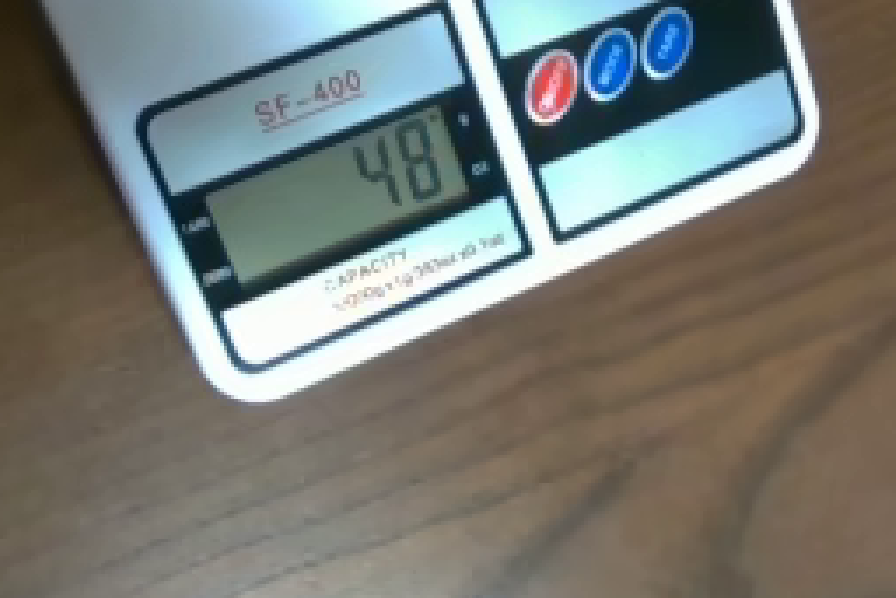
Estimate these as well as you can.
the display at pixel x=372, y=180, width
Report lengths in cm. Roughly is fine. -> Roughly 2 cm.
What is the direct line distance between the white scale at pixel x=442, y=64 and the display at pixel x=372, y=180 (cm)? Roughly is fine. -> Roughly 3 cm.
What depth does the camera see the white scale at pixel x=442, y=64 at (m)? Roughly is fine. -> Roughly 0.23 m.
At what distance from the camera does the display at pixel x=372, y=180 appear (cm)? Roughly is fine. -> Roughly 23 cm.
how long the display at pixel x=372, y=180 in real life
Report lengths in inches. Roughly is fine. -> Roughly 2 in.
